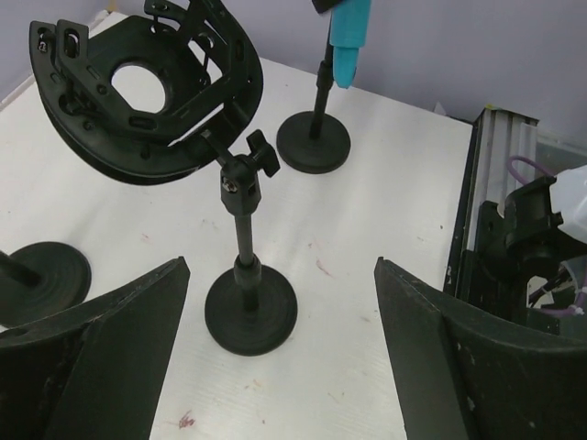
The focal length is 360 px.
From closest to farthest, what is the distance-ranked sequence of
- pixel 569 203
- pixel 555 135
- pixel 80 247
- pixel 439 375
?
pixel 439 375 < pixel 569 203 < pixel 80 247 < pixel 555 135

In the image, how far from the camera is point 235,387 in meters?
0.39

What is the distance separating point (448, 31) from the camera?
547mm

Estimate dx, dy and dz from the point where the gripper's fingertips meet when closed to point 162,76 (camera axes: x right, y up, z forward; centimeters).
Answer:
(-7.1, 10.5, 5.9)

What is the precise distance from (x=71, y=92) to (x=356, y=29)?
0.24 meters

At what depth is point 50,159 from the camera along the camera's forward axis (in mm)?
516

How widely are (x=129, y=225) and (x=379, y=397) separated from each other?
0.38 m

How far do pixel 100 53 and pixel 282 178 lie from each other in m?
0.35

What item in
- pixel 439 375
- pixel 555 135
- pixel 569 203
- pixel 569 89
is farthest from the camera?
pixel 555 135

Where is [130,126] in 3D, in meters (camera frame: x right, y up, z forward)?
(-0.069, 0.041, 0.149)

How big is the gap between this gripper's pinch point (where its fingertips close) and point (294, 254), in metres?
0.32

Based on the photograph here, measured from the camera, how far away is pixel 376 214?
0.51 metres

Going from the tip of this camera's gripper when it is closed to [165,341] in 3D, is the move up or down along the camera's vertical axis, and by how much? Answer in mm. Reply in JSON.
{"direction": "down", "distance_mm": 23}

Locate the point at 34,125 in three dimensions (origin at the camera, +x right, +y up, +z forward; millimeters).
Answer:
(-402, 153, 546)

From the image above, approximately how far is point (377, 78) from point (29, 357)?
684 mm

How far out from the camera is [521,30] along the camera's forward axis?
1.679 feet

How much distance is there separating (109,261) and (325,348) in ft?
0.94

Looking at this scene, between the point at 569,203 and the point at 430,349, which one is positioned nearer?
the point at 430,349

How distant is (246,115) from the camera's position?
18.9 cm

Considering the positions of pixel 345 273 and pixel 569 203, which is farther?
pixel 345 273

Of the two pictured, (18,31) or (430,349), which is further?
(18,31)

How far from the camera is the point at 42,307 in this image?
40.3 cm

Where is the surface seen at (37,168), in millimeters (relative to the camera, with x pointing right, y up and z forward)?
(-371, 80, 509)

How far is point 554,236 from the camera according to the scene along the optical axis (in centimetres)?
35.3

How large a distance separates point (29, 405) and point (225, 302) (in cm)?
36.9

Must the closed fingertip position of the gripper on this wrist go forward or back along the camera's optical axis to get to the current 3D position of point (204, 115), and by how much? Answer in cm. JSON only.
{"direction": "forward", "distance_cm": 2.0}

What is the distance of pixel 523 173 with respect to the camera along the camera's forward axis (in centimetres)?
56.5
